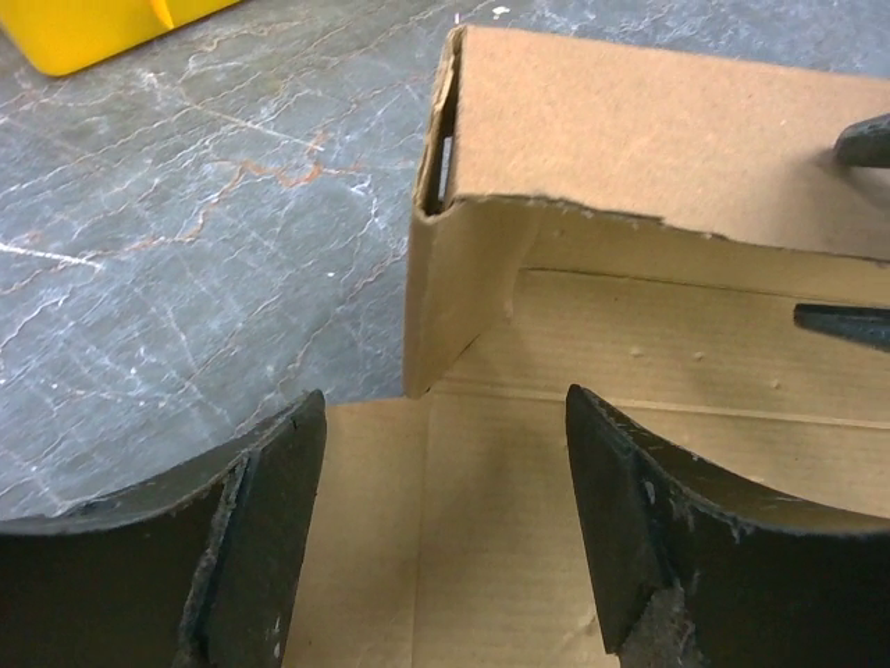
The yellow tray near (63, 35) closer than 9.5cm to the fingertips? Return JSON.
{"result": false}
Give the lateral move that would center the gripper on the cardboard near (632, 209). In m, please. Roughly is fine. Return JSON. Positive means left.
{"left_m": -0.04}
